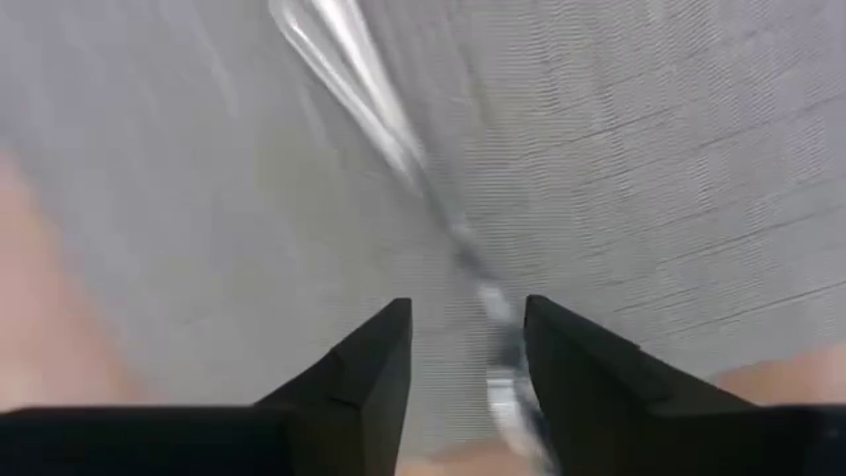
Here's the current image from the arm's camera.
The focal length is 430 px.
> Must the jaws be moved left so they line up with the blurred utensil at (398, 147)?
yes
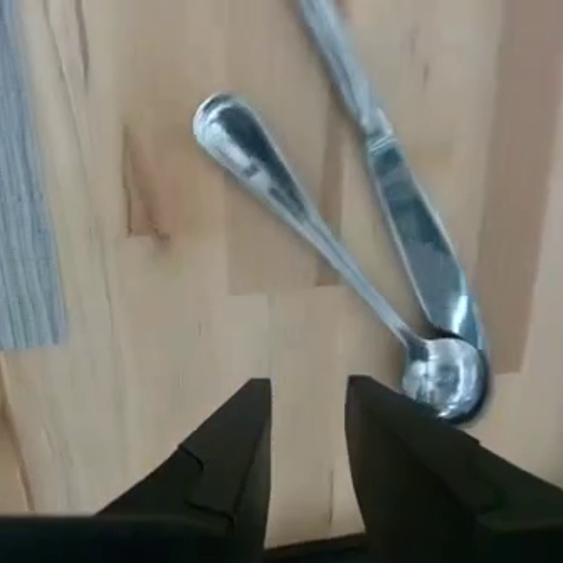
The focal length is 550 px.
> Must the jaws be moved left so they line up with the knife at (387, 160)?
no
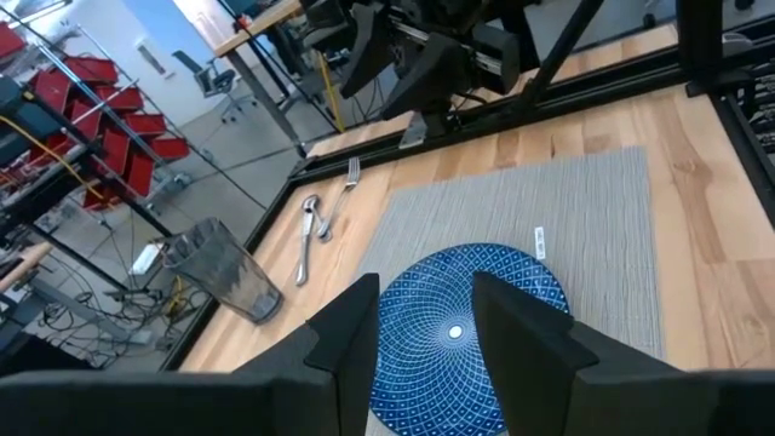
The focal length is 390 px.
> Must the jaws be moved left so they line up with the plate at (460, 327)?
no
